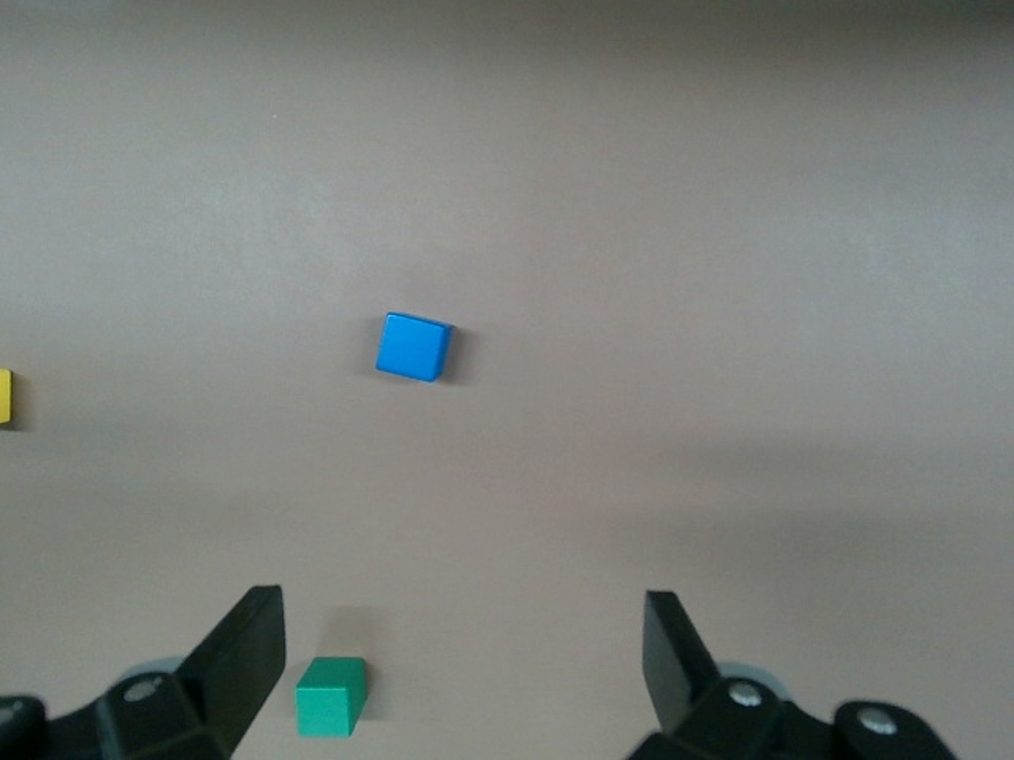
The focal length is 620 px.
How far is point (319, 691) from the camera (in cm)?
54.8
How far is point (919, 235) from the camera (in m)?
0.527
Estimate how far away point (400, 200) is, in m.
0.542
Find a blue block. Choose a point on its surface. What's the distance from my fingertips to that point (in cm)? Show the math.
Where the fingertips would meet: at (470, 605), depth ~ 16.4 cm
Blue block: at (414, 347), depth ~ 50.9 cm
Forward = object depth - fingertip depth = 50.9 - 16.4 = 34.5 cm
Right of the fingertips ~ -6.9 cm
Down from the fingertips ~ -8.9 cm
Total distance = sqrt(forward**2 + right**2 + down**2) = sqrt(34.5**2 + (-6.9)**2 + (-8.9)**2) = 36.3 cm
